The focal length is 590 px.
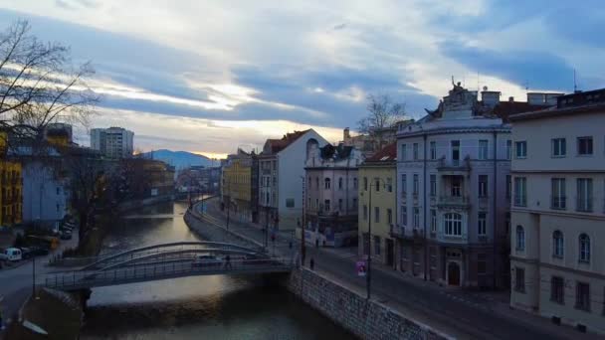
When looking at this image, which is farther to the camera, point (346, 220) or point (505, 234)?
point (346, 220)

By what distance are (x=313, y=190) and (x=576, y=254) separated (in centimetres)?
3896

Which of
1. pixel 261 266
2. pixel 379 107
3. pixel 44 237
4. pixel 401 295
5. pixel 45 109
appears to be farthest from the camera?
pixel 379 107

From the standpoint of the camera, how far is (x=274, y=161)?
236 feet

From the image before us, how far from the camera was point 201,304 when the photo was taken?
1501 inches

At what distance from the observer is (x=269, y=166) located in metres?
73.9

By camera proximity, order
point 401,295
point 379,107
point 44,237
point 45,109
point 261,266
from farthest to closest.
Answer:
point 379,107 > point 44,237 > point 261,266 > point 401,295 > point 45,109

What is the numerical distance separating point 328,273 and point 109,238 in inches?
1674

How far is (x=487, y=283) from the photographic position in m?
34.8

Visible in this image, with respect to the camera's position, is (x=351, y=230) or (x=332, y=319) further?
(x=351, y=230)

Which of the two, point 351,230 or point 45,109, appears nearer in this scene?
point 45,109

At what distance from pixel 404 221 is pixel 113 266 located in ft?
62.6

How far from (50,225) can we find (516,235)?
56091 mm

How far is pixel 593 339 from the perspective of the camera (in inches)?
908

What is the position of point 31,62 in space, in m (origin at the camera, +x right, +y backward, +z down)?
(-9.68, -21.16, -3.85)

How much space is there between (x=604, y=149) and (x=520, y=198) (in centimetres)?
565

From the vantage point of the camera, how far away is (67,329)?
93.9ft

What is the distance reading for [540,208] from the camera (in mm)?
27266

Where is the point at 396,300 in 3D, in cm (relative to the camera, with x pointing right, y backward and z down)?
(487, -3067, 677)

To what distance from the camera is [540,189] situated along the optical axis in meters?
27.3

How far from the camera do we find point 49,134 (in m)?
23.5

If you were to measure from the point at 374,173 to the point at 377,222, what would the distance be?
148 inches

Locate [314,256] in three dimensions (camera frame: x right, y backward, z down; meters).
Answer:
(1.00, -47.69, 7.01)
